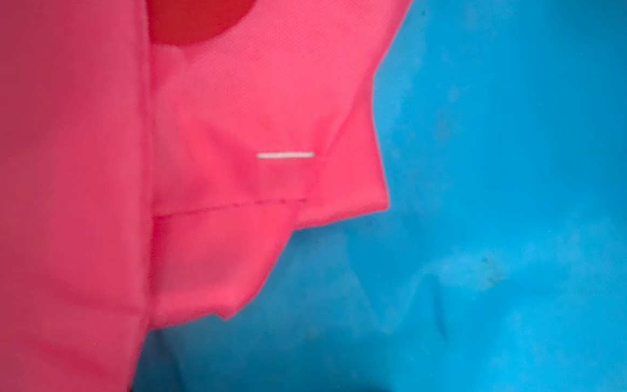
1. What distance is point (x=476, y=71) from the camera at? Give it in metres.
Point (x=476, y=71) is at a depth of 0.093 metres.
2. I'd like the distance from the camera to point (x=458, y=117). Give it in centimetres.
The z-distance from the camera to point (x=458, y=117) is 9.2 centimetres.
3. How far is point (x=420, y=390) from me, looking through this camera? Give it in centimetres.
Relative to the camera, point (x=420, y=390) sits at a depth of 9.0 centimetres.
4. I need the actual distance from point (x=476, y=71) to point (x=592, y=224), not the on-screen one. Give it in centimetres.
The real-world distance between point (x=476, y=71) and point (x=592, y=224) is approximately 4.9 centimetres.
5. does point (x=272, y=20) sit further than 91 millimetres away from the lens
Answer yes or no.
no
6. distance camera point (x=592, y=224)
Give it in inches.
From where the picture was taken, point (x=592, y=224) is about 4.1 inches away.
